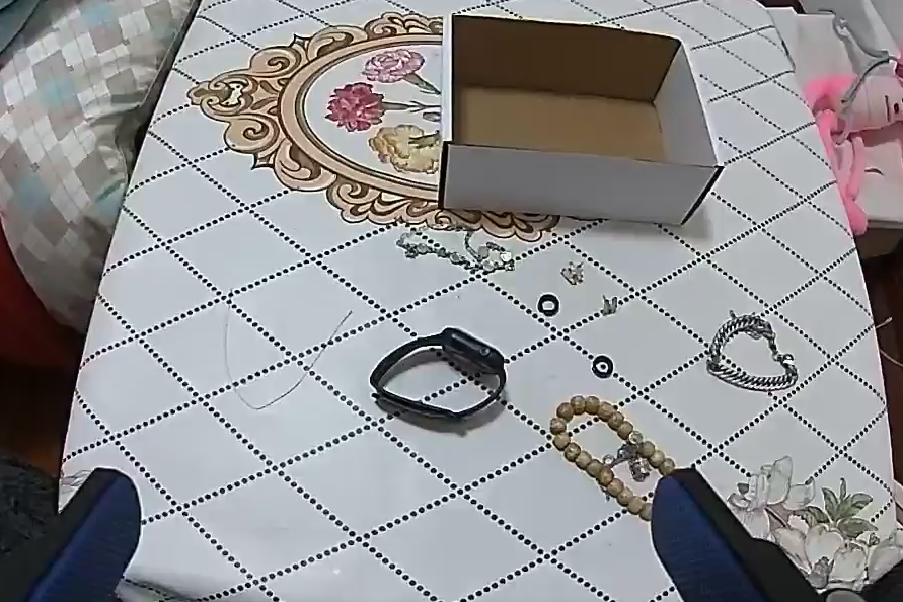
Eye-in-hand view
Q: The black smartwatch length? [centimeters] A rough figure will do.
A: 8
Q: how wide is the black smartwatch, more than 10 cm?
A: nope
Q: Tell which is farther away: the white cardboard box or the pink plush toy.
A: pink plush toy
